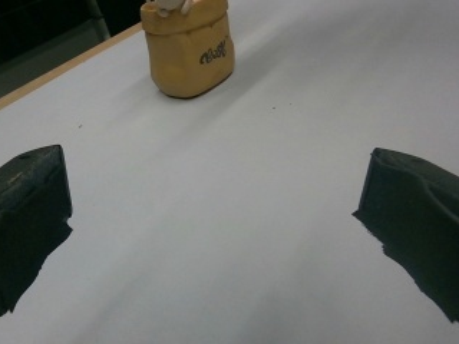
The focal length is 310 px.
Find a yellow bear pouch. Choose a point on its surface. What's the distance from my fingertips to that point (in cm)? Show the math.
Where the fingertips would meet: at (220, 189), depth: about 11.2 cm
Yellow bear pouch: at (191, 46), depth: about 26.0 cm
Ahead = object depth - fingertip depth = 26.0 - 11.2 = 14.8 cm
Right of the fingertips: about -1.0 cm
Down from the fingertips: about -11.1 cm
Distance = sqrt(ahead^2 + right^2 + down^2) = sqrt(14.8^2 + (-1.0)^2 + (-11.1)^2) = 18.5 cm
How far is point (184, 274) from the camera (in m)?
0.158
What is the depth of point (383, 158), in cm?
7.6
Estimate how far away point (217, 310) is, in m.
0.142
